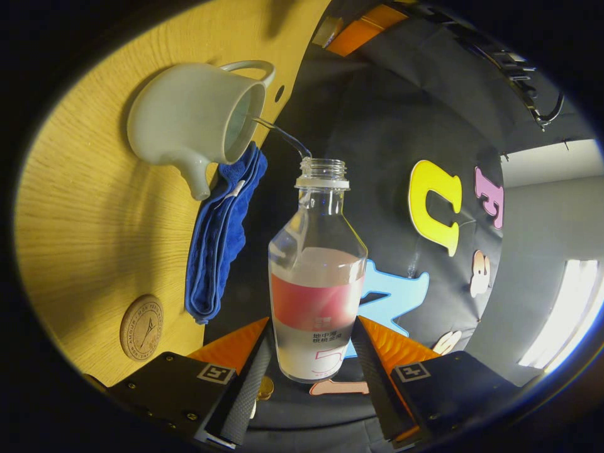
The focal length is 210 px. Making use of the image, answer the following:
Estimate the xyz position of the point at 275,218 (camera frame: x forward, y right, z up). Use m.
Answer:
(0.529, -0.069, 0.024)

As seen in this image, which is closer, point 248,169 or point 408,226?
point 248,169

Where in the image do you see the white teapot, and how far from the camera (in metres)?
(185, 123), 0.079 metres

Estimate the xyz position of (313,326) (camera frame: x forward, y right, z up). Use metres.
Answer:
(0.104, 0.006, -0.066)

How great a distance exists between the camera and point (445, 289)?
64.2 cm

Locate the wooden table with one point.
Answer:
[91,214]

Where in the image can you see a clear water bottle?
(318,277)

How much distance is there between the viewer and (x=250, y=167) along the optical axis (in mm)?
340

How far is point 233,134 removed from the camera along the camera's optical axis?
0.427 feet

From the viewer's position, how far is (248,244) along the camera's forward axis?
51.0 cm

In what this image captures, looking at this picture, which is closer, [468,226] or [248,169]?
[248,169]

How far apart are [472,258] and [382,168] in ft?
2.191

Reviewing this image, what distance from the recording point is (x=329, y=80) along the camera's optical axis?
1.883 feet

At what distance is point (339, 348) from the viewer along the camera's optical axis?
0.384ft

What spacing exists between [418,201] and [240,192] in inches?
22.54

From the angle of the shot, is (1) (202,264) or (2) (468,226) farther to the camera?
(2) (468,226)

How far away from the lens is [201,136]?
85 mm

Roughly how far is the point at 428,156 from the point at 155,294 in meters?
0.880

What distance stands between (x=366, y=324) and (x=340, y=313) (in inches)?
1.25

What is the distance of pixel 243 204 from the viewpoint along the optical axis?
0.386 metres
